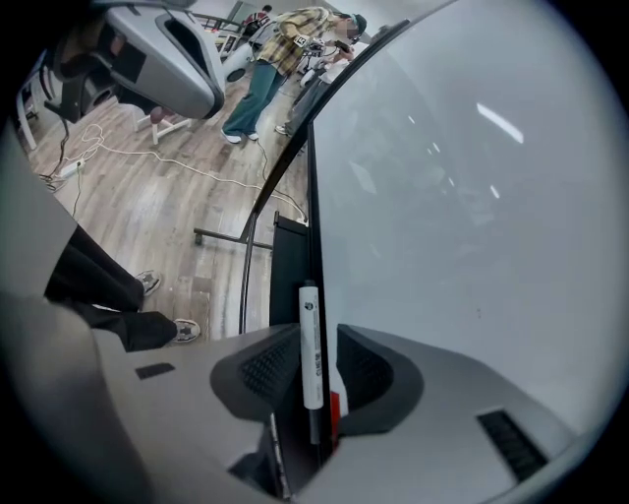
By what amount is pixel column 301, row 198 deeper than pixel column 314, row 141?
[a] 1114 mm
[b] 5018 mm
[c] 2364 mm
[a]
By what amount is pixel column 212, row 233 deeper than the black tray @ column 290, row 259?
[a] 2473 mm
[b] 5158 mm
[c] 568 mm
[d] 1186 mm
[c]
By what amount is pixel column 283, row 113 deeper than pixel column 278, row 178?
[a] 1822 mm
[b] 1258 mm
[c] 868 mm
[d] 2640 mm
[b]
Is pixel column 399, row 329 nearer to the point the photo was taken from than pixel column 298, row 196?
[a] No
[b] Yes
[b]
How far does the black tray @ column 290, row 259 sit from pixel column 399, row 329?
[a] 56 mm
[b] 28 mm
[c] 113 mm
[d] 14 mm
[c]
